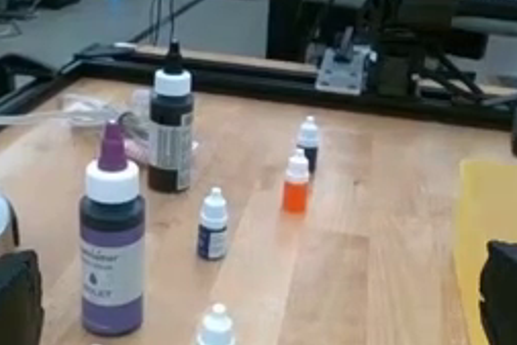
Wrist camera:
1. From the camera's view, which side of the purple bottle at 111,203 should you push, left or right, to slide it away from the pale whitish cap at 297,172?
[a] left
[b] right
[b] right
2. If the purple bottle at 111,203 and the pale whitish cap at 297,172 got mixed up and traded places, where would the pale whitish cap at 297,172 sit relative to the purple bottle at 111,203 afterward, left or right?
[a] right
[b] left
[b] left
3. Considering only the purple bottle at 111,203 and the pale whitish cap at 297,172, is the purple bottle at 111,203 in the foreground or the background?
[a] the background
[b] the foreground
[b] the foreground
